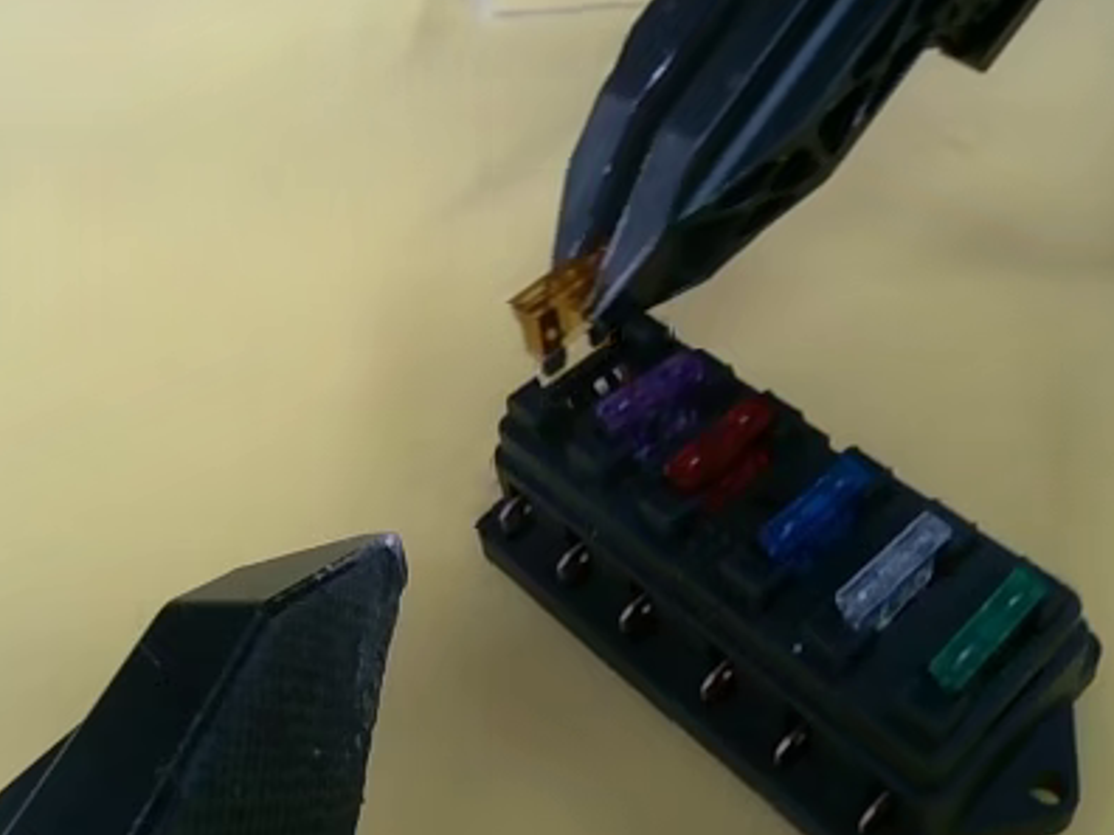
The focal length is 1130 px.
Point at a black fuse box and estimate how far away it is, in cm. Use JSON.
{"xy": [912, 738], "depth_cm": 14.3}
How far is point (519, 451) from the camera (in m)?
0.18
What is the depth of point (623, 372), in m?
0.18
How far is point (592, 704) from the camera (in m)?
0.18
